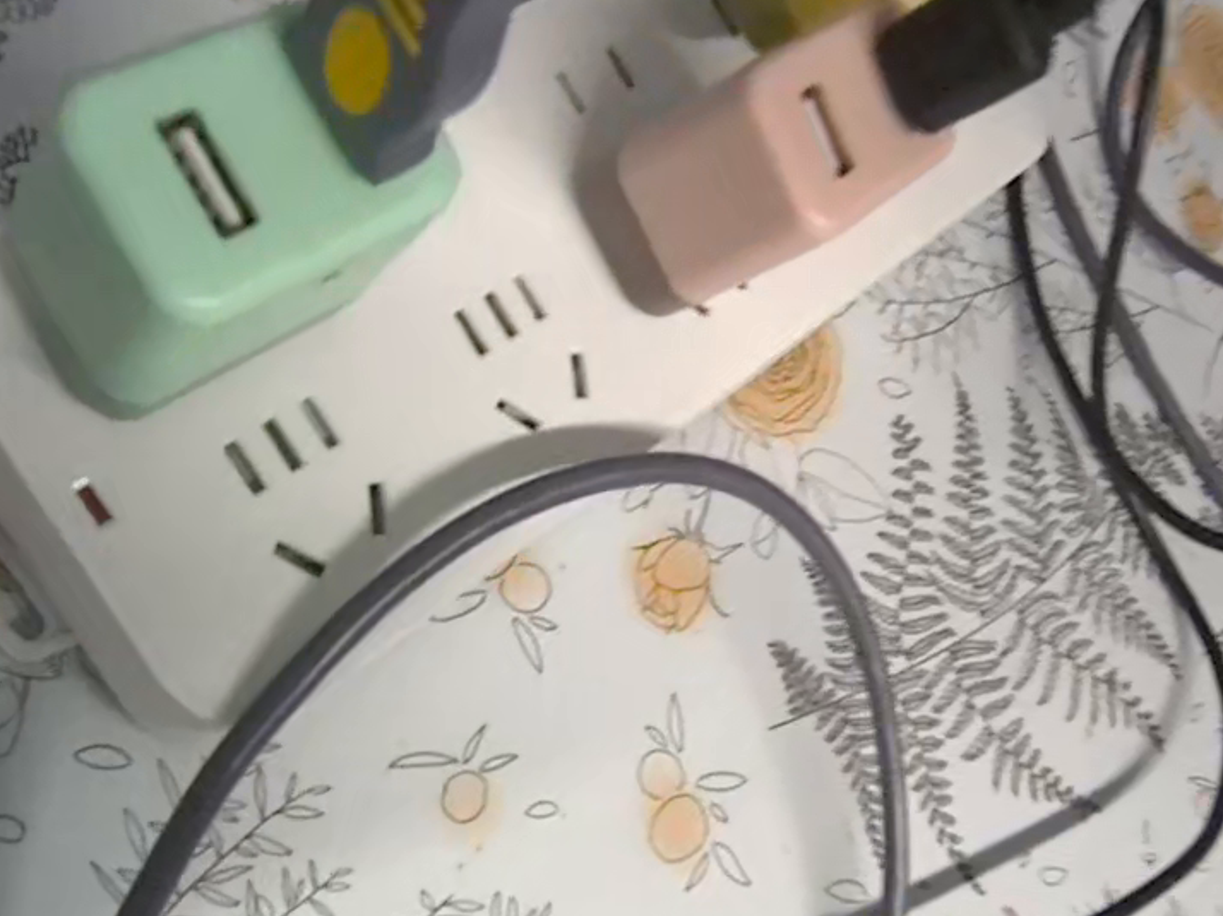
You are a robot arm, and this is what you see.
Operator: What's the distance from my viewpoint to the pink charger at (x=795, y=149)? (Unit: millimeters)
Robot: ~167 millimeters.
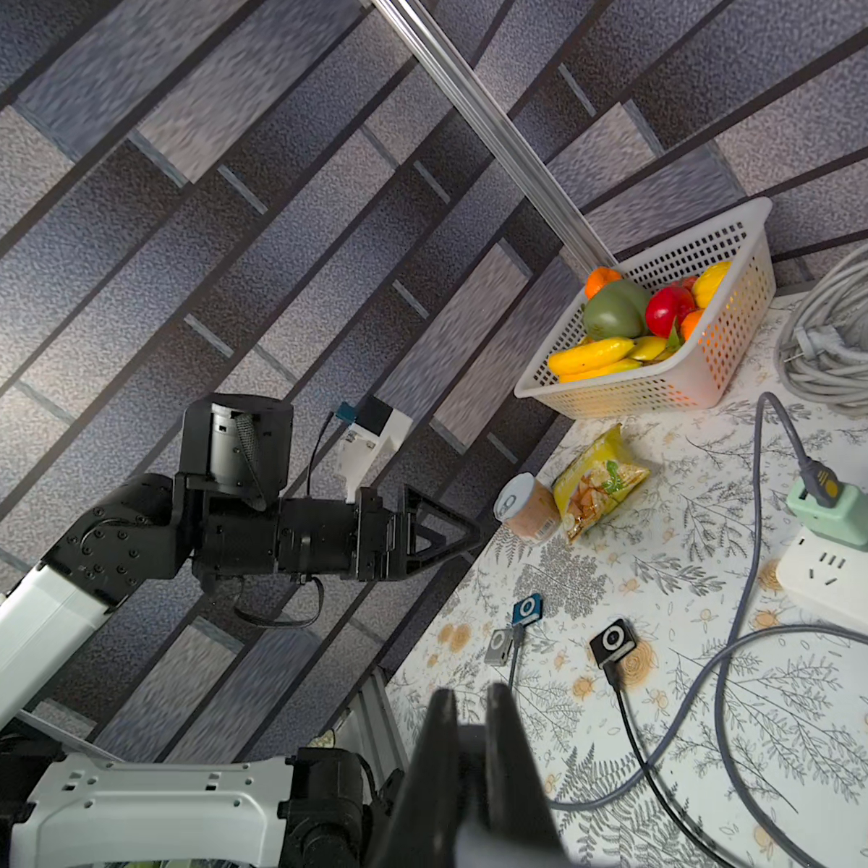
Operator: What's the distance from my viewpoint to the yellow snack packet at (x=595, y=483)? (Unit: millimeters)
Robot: ~596 millimeters.
